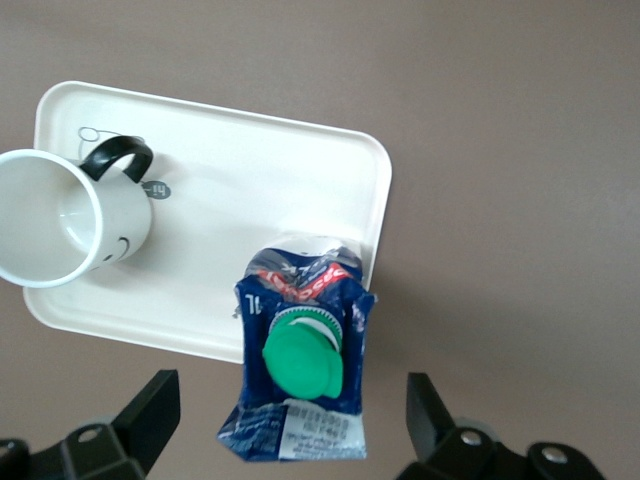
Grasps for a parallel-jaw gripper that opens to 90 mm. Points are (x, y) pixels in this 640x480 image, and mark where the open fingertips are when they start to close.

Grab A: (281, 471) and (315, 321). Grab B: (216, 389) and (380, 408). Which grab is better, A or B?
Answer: B

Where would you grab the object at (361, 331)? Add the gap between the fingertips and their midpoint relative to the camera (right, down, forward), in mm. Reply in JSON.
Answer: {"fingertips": [[227, 340], [385, 358]], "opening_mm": 77, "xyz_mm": [-8, 52, 187]}

